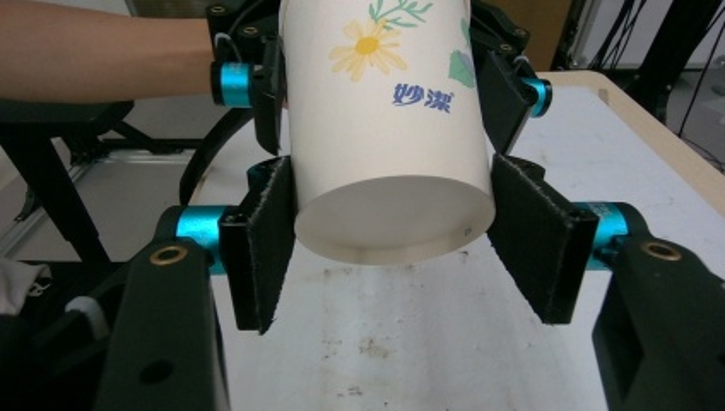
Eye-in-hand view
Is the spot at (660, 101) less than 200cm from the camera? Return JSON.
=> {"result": true}
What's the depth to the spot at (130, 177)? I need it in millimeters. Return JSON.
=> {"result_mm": 1488}
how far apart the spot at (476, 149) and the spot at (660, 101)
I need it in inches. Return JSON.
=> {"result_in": 58.3}
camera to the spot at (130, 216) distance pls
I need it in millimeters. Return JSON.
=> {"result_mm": 1316}
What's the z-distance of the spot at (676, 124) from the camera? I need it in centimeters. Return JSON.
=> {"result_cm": 163.1}
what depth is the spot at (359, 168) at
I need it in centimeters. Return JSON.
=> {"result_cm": 8.0}
